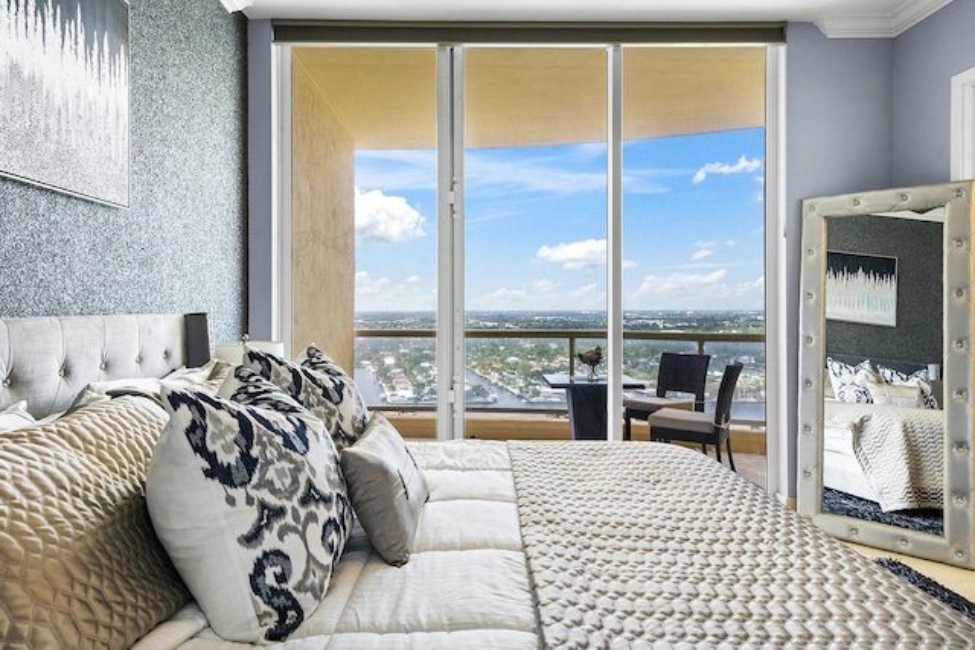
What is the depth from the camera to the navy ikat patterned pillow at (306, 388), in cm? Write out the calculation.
Edge pixels: (245, 344), (356, 441)
Physical size parallel to the image plane ≈ 37.3 cm
Size in the image = √((356 − 245)² + (441 − 344)²) = 147 px
Focal length ≈ 600 px
Depth = focal length × physical size ÷ size in the image = 600 × 37.3 ÷ 147 = 152.2 cm
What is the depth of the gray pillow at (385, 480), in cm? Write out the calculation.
Edge pixels: (347, 446), (407, 562)
Physical size parallel to the image plane ≈ 27.9 cm
Size in the image = √((407 − 347)² + (562 − 446)²) = 131 px
Depth = focal length × physical size ÷ size in the image = 600 × 27.9 ÷ 131 = 127.8 cm
